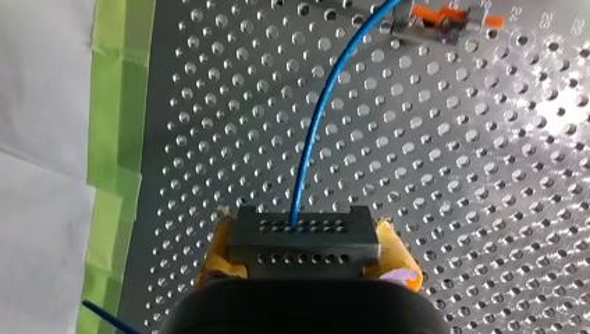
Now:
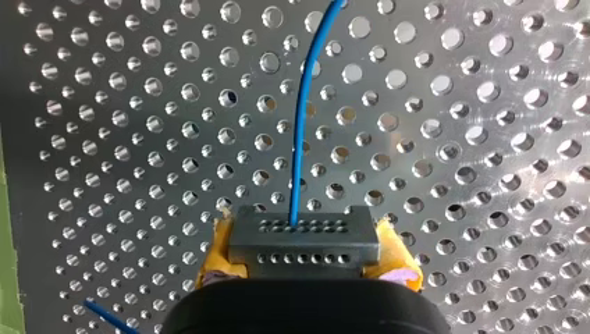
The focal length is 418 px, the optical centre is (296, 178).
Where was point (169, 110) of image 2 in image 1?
hidden
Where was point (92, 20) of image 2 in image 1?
[203, 205]
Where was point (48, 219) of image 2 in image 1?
[145, 307]
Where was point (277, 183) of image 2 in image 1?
hidden
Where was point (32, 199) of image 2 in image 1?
[138, 294]
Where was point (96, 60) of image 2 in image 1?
[201, 225]
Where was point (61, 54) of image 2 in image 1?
[179, 218]
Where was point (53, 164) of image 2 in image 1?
[158, 276]
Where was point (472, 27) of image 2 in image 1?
[414, 245]
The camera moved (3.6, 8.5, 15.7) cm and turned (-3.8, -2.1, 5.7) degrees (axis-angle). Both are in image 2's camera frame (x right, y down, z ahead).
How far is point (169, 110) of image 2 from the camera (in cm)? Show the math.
Same point in image 1: hidden, so can't triangulate
Estimated depth ≈ 22.0 cm
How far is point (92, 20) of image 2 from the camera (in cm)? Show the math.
Same point in image 1: (203, 205)
Lens distortion: small
Without the rotation = (203, 205) rotated by (3.8, 2.1, -5.7) degrees = (221, 185)
Parallax in y = 185 - 20 = 165 px
Pixels from centre = 185 - 178 = 7 px
Depth = (focal length × move down - pixels from centre × move ahead) / parallax = (418 × 8.5 - 7 × 15.7) / 165 = (3553 - 109.9) / 165 = 3443.1 / 165 = 20.9 cm
